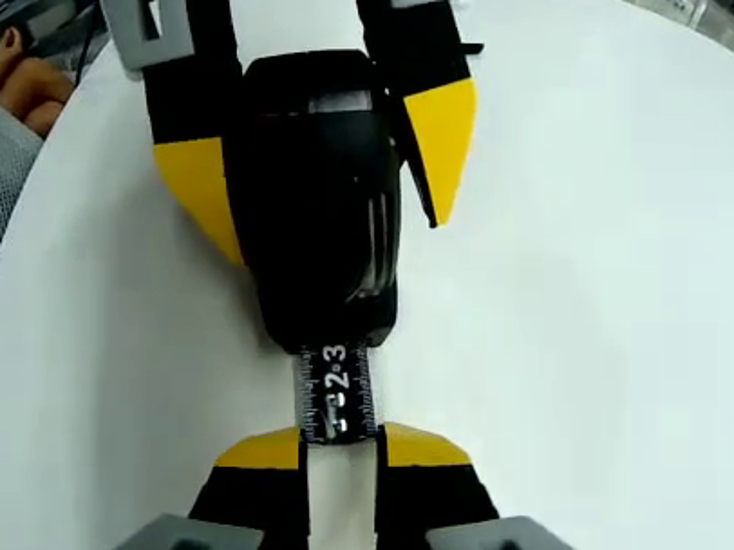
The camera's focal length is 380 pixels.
The tape measure located at (335, 393) width?
Answer:
24mm
Estimate the distance between the camera and the tape measure located at (335, 393).
Answer:
121mm
